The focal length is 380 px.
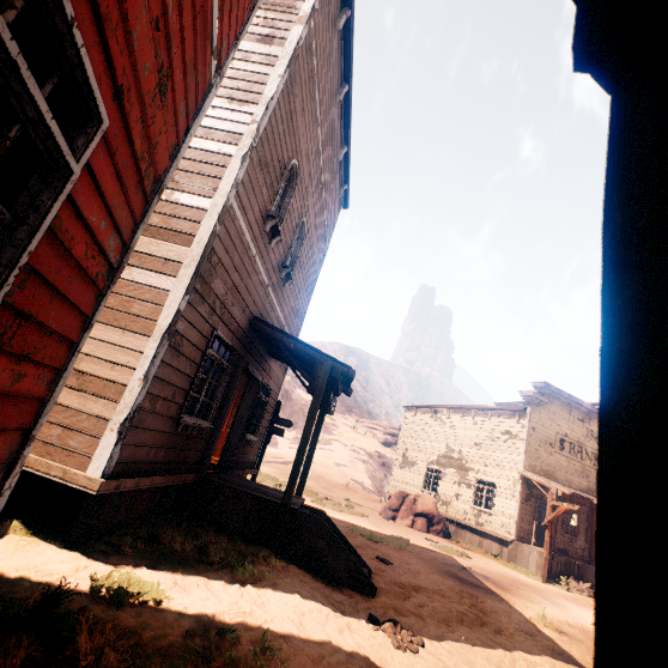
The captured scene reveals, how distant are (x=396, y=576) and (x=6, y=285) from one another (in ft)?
31.3

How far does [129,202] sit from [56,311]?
0.98 metres

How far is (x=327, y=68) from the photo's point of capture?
844cm

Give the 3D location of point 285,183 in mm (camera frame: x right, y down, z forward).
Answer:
(-1022, -3133, 7888)

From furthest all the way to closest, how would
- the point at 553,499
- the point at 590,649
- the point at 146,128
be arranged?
the point at 553,499, the point at 590,649, the point at 146,128

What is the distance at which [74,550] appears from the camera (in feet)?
13.7

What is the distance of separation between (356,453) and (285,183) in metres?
36.1

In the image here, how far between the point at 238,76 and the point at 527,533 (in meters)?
21.5

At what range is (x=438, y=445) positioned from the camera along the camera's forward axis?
24.6 m

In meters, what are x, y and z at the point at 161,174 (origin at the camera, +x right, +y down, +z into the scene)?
(-1.47, -1.36, 3.19)

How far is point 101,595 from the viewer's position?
3323mm

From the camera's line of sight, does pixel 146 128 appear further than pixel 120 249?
No

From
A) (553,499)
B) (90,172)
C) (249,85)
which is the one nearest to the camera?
(90,172)

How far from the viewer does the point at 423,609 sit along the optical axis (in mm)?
7000

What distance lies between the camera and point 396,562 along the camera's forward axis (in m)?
10.3

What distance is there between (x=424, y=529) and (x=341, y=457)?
60.6 feet

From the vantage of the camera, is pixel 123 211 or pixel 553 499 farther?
pixel 553 499

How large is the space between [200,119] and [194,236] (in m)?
1.85

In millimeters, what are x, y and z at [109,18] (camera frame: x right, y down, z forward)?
(-1069, -1499, 1759)

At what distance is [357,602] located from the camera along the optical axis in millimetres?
6266

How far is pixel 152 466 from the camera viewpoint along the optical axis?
5.39 m

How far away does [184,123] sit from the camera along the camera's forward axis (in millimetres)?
3339
